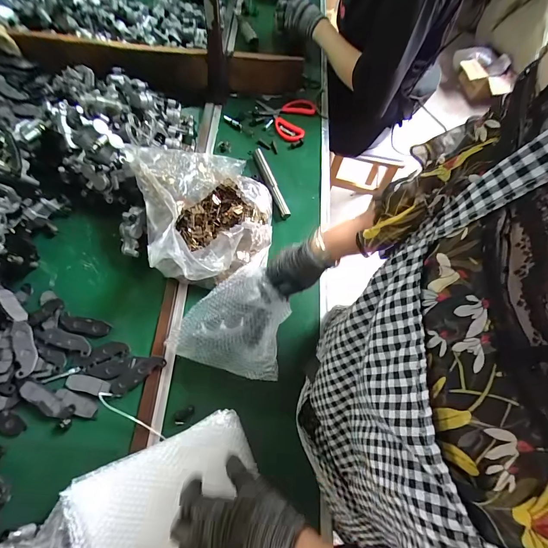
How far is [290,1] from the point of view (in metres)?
0.860

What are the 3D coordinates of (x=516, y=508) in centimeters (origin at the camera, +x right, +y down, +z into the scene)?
(11.0, 10.7, 14.7)

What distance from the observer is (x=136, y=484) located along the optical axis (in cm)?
40.2

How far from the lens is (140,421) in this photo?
496 millimetres

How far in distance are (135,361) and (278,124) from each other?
623mm

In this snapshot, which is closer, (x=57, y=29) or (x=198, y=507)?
(x=198, y=507)

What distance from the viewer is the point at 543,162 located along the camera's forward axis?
0.179 metres

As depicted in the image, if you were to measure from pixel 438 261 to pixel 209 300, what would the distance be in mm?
385

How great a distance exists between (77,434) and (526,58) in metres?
2.458

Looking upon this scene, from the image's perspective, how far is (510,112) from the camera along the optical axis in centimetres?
23.4

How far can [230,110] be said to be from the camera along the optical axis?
0.843 metres

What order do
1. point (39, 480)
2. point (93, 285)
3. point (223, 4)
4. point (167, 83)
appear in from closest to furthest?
point (39, 480) < point (93, 285) < point (167, 83) < point (223, 4)

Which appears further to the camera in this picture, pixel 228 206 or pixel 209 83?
pixel 209 83

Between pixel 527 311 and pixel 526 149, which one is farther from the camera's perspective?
pixel 526 149

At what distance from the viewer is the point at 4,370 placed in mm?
509

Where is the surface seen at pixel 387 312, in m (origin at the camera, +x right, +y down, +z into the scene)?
(0.083, 0.028, 0.237)

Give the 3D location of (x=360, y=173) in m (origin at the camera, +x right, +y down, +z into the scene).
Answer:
(0.324, -0.379, 1.219)

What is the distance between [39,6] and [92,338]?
2.896ft

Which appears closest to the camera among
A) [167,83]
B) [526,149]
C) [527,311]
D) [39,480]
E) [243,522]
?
[527,311]

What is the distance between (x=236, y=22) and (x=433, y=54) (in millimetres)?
582

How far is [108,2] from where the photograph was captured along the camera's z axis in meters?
0.956

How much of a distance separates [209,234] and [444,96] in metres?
1.876

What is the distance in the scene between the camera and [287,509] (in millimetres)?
316
